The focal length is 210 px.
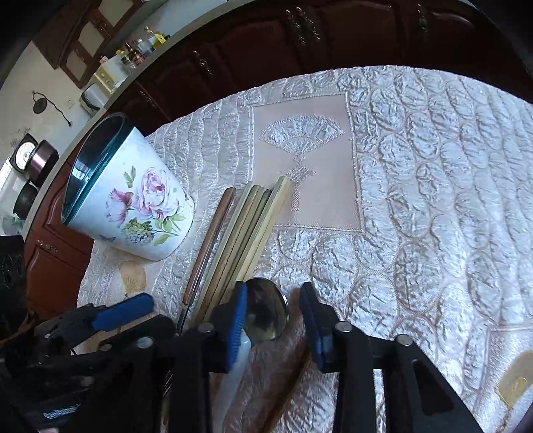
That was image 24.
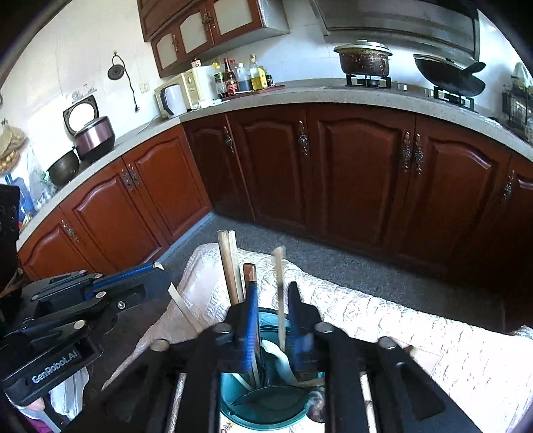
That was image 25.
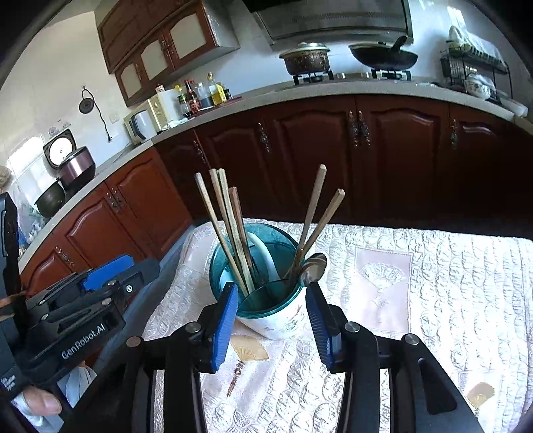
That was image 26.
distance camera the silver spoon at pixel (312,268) around 21.7 cm
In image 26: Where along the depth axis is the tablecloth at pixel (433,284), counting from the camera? around 24.9 cm
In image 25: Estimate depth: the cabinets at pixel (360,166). around 68.9 cm
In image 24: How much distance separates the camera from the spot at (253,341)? around 11.6 cm
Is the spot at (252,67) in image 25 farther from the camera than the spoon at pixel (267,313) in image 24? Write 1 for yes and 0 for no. 1
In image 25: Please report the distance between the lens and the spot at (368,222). around 83.2 cm
